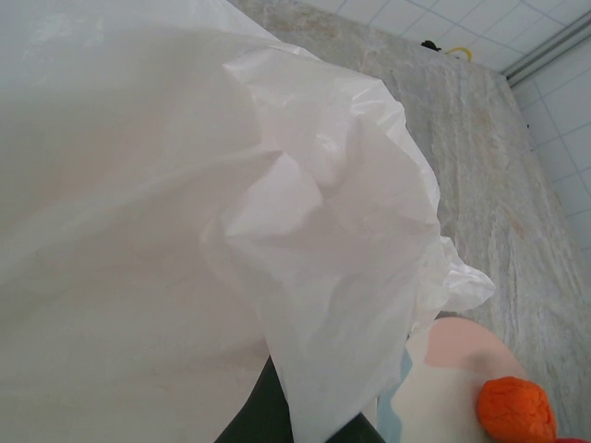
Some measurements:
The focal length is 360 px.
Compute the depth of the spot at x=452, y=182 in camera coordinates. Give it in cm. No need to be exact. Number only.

47

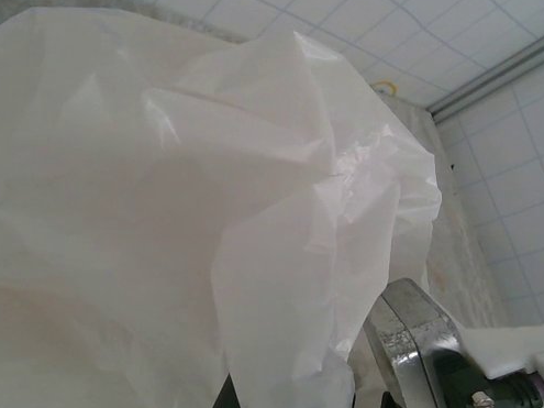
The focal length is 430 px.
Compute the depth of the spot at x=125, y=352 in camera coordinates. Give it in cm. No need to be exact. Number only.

24

